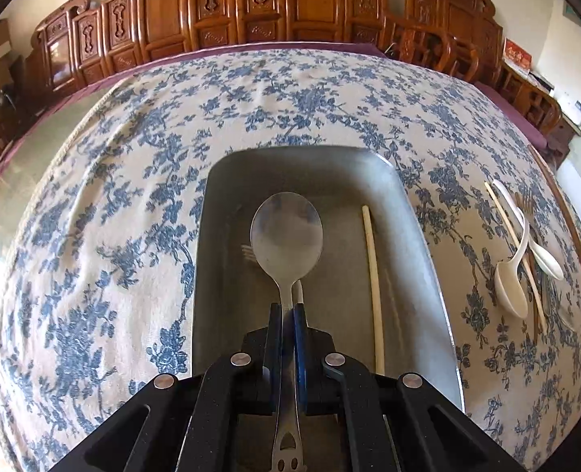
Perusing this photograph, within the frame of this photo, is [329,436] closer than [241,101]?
Yes

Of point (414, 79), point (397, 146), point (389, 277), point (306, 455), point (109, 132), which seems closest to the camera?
point (306, 455)

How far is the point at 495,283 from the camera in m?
0.156

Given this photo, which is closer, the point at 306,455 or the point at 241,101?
the point at 306,455

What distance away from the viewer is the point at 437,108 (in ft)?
1.111

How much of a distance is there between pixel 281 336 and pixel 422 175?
8.95 inches

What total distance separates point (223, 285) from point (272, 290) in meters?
0.033

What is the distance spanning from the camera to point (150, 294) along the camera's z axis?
15.8cm

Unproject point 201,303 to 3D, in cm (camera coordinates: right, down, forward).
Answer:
(-4.2, 3.2, 10.9)

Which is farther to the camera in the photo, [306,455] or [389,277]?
[389,277]

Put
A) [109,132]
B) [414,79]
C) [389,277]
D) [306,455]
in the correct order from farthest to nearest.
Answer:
1. [414,79]
2. [109,132]
3. [389,277]
4. [306,455]

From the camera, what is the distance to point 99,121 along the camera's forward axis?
0.310 m

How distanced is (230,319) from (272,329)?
65 millimetres

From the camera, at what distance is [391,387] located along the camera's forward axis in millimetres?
65

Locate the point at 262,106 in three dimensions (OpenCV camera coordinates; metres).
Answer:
(-0.037, -0.170, 0.293)

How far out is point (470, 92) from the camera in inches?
17.50

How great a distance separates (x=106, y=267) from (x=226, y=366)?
164 millimetres

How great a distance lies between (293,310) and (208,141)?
0.218m

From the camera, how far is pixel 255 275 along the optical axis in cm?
16.9

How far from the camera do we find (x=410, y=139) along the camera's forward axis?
268mm

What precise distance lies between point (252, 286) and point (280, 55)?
49.7cm

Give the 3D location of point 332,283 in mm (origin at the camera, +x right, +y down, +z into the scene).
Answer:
(29, 32, 166)

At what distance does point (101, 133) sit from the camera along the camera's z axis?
0.285 meters
